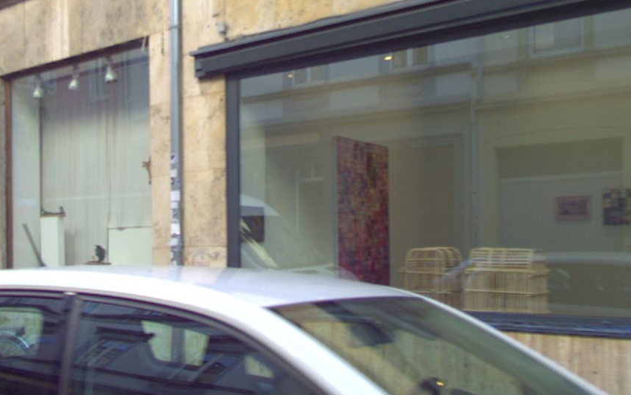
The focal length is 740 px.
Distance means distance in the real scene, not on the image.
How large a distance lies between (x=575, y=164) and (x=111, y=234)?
6037 millimetres

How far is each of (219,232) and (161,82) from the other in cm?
161

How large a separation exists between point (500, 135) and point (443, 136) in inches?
31.1

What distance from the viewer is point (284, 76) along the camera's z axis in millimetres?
6950

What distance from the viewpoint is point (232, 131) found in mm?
6728

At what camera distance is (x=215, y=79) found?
22.3 feet

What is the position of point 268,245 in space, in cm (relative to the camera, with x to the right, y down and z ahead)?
(-46, 45, 720)

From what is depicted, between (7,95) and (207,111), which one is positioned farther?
(7,95)

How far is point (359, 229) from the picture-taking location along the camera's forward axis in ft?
30.0

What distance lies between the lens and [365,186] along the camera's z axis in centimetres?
941

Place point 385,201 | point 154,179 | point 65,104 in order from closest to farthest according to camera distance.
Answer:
point 154,179
point 65,104
point 385,201

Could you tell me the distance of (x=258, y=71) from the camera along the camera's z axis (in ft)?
21.5

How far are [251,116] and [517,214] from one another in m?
5.05

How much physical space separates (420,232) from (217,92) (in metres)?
4.97

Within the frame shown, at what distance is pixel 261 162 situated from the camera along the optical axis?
715 centimetres

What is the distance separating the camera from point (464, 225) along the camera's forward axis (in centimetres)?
1117

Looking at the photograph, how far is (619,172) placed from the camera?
10263mm

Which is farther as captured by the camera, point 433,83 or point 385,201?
point 433,83

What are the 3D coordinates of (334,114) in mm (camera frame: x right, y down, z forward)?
(188, -922, 8838)

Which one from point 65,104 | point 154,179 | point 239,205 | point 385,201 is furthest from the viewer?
point 385,201

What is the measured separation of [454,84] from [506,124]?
3.07 ft

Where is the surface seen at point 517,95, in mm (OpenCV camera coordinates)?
(2618, -1311, 10876)
